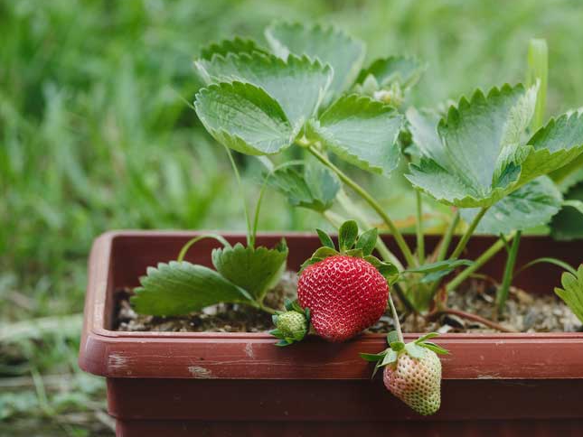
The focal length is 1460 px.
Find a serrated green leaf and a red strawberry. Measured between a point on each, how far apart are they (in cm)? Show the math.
Serrated green leaf: pixel (274, 79), depth ≈ 54.1 cm
Red strawberry: pixel (343, 295), depth ≈ 49.9 cm
Difference in the image plane ≈ 8.5 cm
Depth difference = 54.1 − 49.9 = 4.2 cm
Straight-line distance = √(difference in the image plane² + depth difference²) = √(8.5² + 4.2²) = 9.5 cm
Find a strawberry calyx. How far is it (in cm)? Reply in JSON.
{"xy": [352, 249], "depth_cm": 51.3}
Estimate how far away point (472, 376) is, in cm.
51.1
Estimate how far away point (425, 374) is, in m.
0.49
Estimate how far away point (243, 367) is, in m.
0.51
